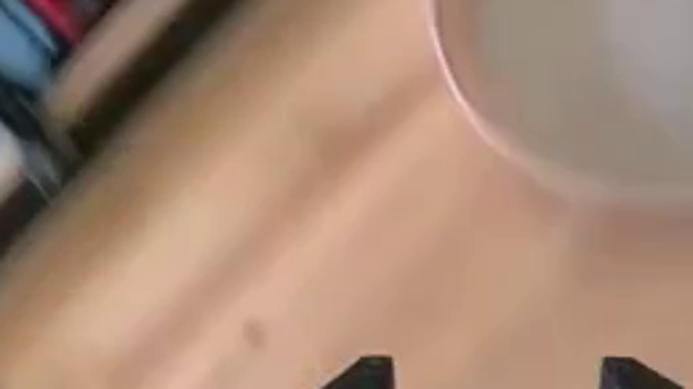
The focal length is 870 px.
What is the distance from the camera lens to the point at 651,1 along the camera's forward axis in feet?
1.18

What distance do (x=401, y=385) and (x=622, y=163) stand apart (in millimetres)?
129

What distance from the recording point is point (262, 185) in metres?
0.39

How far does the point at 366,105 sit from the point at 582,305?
0.423 feet

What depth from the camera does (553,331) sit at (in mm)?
341

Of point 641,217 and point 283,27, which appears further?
point 283,27

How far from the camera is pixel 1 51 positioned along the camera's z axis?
105.7 centimetres

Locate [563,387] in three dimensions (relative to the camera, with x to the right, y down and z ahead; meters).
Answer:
(0.087, 0.077, 0.335)

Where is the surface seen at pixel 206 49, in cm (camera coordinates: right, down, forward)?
(-6.4, -6.7, 41.6)

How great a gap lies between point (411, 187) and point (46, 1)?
2.536ft

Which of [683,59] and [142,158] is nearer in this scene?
[683,59]

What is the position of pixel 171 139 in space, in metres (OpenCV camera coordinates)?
(-0.080, -0.025, 0.412)

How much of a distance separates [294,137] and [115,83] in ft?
0.28

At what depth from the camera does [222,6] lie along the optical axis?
0.41 metres

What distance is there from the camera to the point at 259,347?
376 millimetres

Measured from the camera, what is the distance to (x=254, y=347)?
0.38 metres

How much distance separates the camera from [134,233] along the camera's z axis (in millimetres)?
407

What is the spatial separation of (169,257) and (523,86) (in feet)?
0.57

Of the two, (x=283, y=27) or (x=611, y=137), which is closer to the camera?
(x=611, y=137)

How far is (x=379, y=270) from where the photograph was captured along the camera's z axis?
36.9 cm

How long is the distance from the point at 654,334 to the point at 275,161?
0.18m
